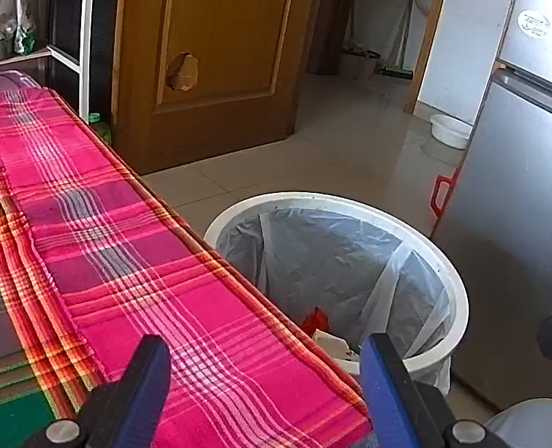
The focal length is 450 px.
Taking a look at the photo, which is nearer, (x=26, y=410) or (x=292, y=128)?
(x=26, y=410)

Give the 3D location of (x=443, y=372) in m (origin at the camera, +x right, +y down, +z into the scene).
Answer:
(0.157, 0.138, 0.384)

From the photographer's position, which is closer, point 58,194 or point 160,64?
point 58,194

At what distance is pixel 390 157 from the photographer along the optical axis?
1941 millimetres

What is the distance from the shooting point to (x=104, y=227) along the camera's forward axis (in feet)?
1.00

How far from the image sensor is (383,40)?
3.44 metres

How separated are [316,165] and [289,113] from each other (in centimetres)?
26.1

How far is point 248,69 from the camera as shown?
1487 millimetres

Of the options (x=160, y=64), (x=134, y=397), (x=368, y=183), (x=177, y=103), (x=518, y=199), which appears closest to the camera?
(x=134, y=397)

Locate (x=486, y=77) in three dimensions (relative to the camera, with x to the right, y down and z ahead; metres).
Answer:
(1.151, -0.800, 2.173)

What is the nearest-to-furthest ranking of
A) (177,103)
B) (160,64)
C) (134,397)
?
1. (134,397)
2. (160,64)
3. (177,103)

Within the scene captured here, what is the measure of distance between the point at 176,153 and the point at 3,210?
1177 mm

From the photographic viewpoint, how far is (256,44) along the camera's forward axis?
1452mm

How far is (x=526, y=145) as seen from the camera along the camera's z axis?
652 mm

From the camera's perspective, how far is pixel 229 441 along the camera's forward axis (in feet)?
0.61

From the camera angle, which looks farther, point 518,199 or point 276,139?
point 276,139

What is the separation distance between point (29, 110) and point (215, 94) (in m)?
1.03

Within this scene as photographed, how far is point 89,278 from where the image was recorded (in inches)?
10.08

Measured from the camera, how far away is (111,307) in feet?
0.79

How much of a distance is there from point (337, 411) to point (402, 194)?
4.990ft

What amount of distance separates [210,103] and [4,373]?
4.406 feet

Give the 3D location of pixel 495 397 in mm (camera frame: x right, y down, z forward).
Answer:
(455, 356, 800)

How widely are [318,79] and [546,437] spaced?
2787 mm
